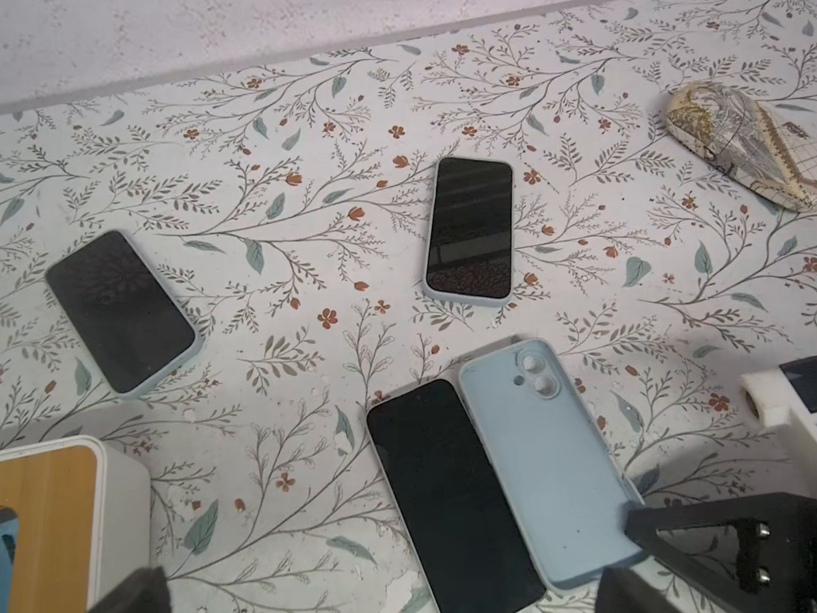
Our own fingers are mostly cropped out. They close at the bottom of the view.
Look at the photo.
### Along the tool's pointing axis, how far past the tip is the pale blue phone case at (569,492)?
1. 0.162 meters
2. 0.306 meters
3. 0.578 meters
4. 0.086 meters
1

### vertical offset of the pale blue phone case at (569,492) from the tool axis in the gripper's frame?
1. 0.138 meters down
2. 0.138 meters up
1

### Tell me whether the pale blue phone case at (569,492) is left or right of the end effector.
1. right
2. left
1

